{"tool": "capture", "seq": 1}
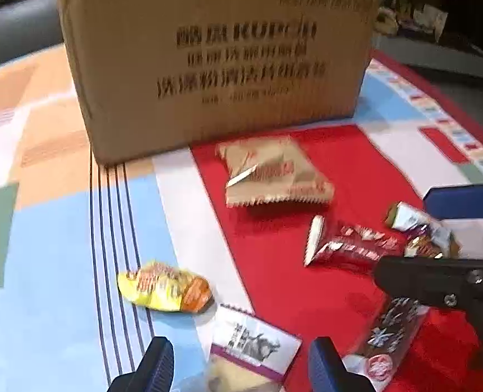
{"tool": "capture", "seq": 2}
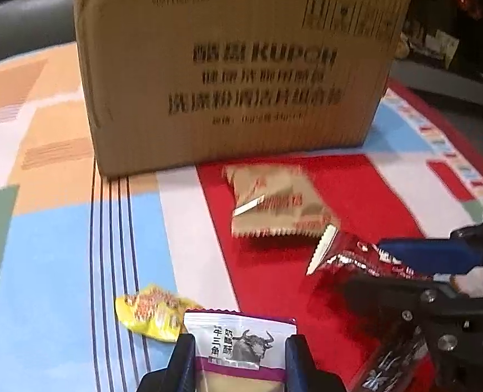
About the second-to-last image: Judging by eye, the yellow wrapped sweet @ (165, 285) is 0.154 metres from the camera.
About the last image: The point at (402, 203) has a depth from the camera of 0.259 metres.
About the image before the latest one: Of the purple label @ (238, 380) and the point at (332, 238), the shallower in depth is the purple label @ (238, 380).
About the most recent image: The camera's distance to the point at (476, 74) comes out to 2.320 metres.
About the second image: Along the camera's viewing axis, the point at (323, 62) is 0.230 metres out.
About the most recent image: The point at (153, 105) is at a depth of 0.211 metres.
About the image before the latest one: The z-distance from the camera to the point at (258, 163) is 0.196 metres.
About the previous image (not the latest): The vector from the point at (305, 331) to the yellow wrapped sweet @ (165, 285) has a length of 0.073 metres.
